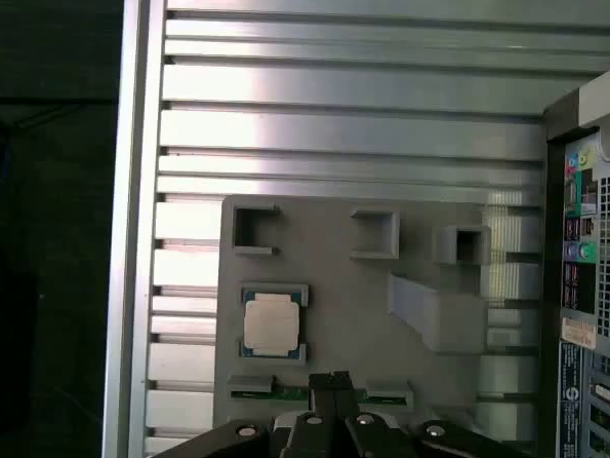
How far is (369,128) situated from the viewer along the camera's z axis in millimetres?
350

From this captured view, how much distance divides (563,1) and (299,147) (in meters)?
0.263

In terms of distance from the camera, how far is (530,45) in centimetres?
35.0

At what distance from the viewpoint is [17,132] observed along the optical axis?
1.204 m

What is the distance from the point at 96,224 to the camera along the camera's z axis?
47.20 inches

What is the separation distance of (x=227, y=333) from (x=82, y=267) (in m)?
1.040

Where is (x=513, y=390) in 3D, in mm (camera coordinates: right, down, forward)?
(177, 137, 342)

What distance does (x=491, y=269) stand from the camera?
1.129 ft

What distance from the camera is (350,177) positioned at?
1.144ft

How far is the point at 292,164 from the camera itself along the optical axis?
34.9 centimetres

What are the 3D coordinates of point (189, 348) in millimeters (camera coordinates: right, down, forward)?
(-98, 101, 344)

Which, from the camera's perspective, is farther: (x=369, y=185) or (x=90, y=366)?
(x=90, y=366)

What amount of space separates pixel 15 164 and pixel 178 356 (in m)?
1.184

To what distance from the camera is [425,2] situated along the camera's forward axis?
353mm

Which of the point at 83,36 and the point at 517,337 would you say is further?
the point at 83,36

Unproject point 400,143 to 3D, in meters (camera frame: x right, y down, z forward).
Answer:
(0.082, -0.073, 0.349)

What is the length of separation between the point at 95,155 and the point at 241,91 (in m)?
1.031

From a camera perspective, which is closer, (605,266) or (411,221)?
(605,266)

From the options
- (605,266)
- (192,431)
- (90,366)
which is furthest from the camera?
(90,366)

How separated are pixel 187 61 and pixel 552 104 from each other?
1.010ft

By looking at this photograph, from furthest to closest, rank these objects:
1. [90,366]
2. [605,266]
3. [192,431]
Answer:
[90,366] > [192,431] > [605,266]

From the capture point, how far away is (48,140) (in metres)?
1.206

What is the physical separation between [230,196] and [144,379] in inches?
6.74
